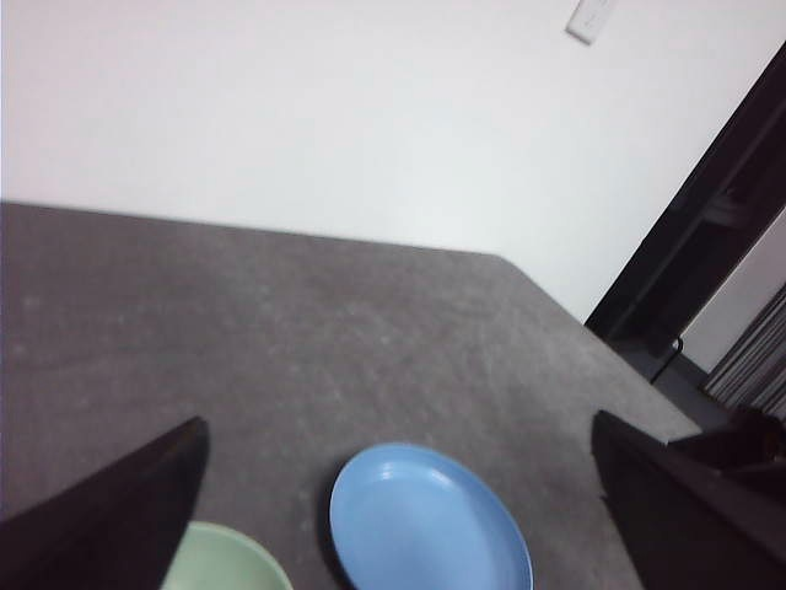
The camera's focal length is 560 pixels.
Along the approach direction, how far must the gripper still advance to reach the plate seen at (419, 523) (cm)?
Answer: 31.7 cm
What planar move lines the claw up with the plate seen at (419, 523), no forward motion (cm)?
Answer: Right 1.5 cm, down 31.7 cm
Determine if the end effector, advanced 30 cm along its pointing direction, would still be short of the green bowl seen at (216, 558).
Answer: No
What lateral offset do the fingertips have to make up to be aligned with the green bowl seen at (216, 558) (cm)?
Answer: Left 12.9 cm
